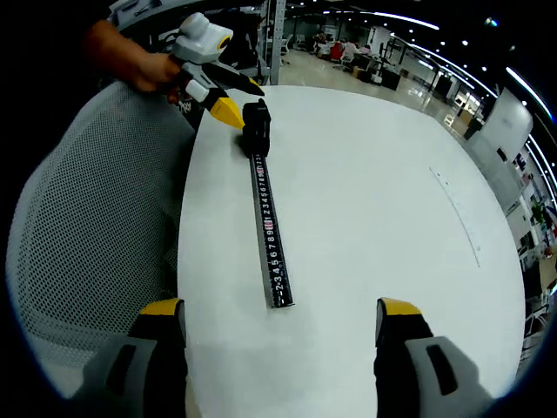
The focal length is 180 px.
- estimated depth of the spot at (394, 276): 0.217m
- closer one (the spot at (372, 91), the spot at (375, 214)): the spot at (375, 214)
- the spot at (186, 192) depth (from camera): 0.266m
- the spot at (375, 214) distance from the spot at (251, 275): 0.210m
